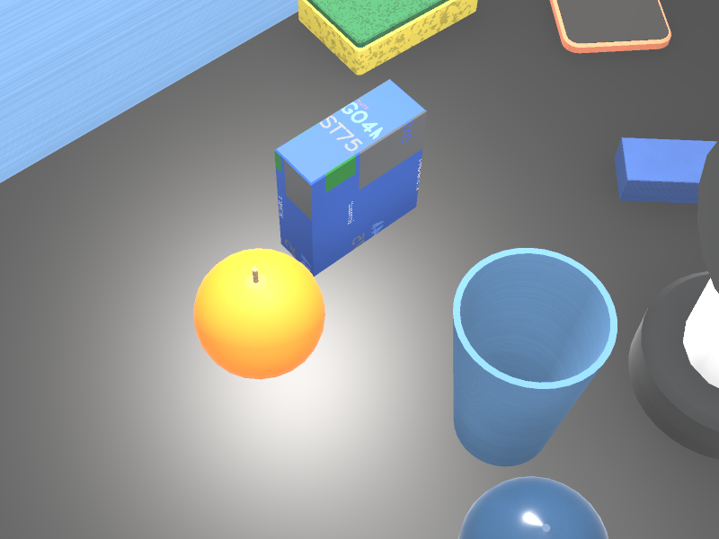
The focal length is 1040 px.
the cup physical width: 65 millimetres
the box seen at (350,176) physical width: 95 millimetres
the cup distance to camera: 509 millimetres
